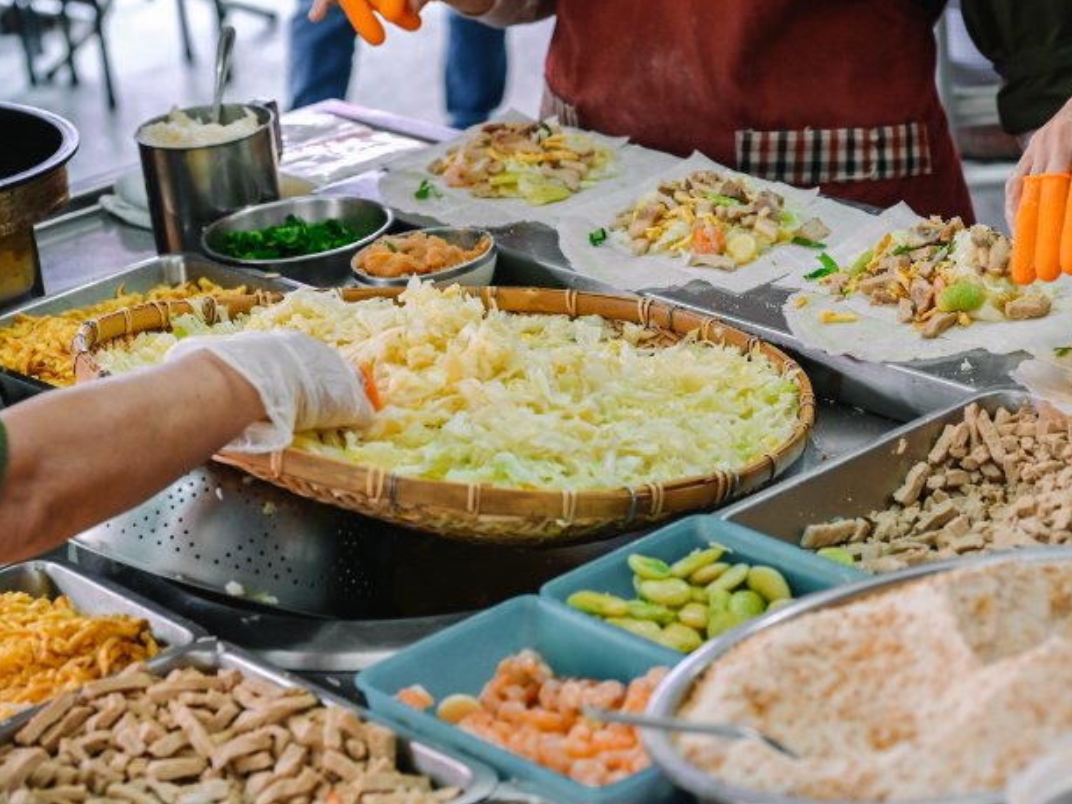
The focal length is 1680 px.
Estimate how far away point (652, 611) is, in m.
1.96
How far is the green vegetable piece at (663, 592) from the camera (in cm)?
198.3
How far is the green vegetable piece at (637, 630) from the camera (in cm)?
192.0
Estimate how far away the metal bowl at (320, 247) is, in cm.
340.2
